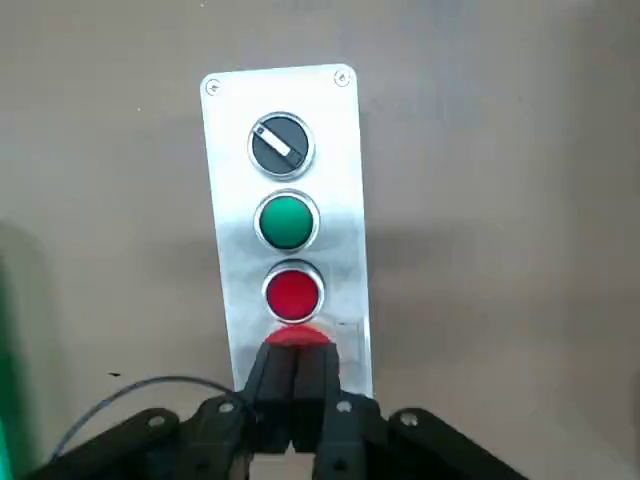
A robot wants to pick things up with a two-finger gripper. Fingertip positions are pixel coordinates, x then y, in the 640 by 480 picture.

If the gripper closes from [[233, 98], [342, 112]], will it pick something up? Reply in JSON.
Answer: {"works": false, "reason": "slips"}

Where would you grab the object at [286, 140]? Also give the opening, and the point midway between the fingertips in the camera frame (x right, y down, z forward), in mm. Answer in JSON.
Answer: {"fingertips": [[237, 181], [327, 113]], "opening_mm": 50, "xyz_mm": [-18, -43, 172]}

